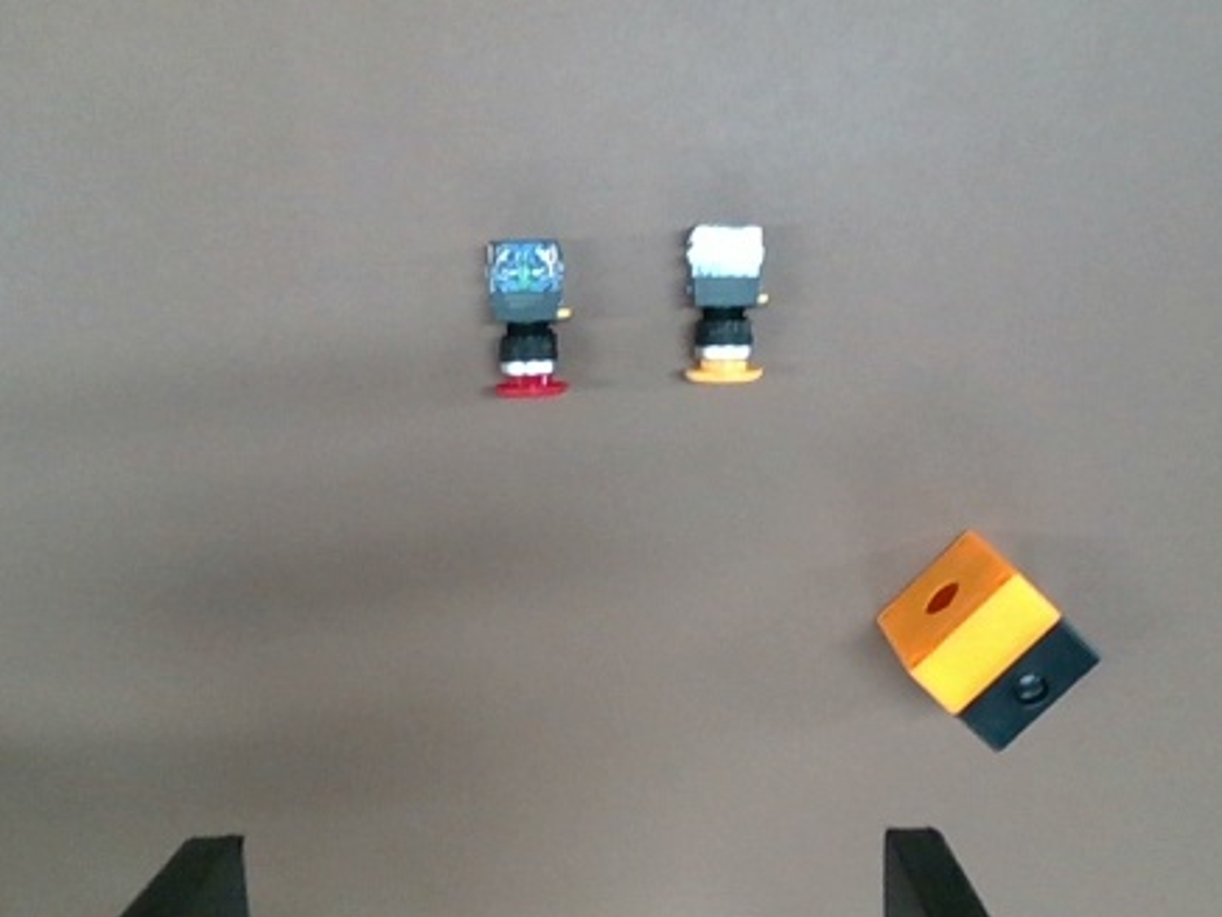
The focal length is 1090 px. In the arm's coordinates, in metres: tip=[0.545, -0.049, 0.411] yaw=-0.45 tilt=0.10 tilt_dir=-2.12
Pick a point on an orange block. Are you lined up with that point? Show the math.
Orange block: at (982, 643)
Spot straight below the gripper: (616, 402)
Gap right in the picture ≈ 0.177 m
Gap up in the picture ≈ -0.108 m
Picture right, in the arm's axes = (cos(yaw), sin(yaw)) = (cos(-0.45), sin(-0.45)) = (0.900, -0.435)
Picture up, in the arm's axes = (-sin(yaw), cos(yaw)) = (0.435, 0.900)
Move = gap right × picture right + gap up × picture up = 0.177 × (0.900, -0.435) + (-0.108) × (0.435, 0.900) = (0.112, -0.174) m
New position = tip + move = (0.545, -0.049) + (0.112, -0.174) = (0.657, -0.223) m
Length of the move = √(0.112² + (-0.174)²) = 0.207 m
Lined up (within 0.02 m)? 0.207 ≥ 0.02, so no
